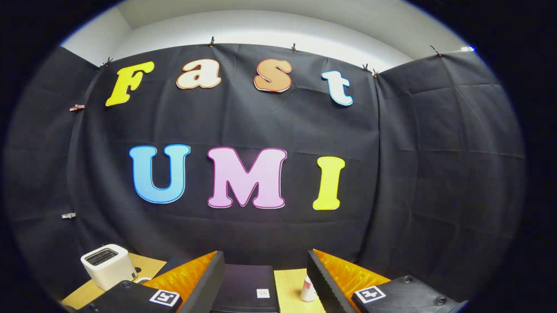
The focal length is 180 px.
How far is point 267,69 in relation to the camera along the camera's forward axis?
908 mm

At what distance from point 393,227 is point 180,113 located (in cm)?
137.5

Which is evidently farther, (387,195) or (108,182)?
(387,195)

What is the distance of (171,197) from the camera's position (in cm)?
71.3

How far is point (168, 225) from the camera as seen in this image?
27.08 inches

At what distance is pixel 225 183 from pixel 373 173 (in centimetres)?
84.7

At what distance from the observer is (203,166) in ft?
2.523

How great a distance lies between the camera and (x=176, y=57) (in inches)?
31.38

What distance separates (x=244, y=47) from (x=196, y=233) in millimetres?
1193

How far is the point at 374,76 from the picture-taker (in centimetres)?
108.0

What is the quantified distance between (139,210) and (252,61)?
1.080 metres

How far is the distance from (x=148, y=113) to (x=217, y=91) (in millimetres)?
385

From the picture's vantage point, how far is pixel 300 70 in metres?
0.952

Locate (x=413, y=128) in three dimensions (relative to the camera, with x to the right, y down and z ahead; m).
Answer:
(0.820, -0.233, 0.857)

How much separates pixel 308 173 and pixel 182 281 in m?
0.836

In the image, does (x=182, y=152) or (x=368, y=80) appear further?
(x=368, y=80)

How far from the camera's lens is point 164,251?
0.657m

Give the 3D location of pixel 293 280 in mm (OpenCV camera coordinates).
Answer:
(74, 560, 555)

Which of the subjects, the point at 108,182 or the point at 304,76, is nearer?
the point at 108,182

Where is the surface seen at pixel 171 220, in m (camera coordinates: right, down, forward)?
(-0.505, 0.333, 0.697)

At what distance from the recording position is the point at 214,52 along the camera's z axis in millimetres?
843
